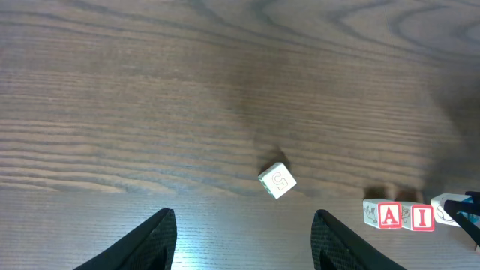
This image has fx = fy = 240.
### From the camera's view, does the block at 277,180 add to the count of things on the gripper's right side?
yes

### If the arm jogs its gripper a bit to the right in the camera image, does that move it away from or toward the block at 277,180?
toward

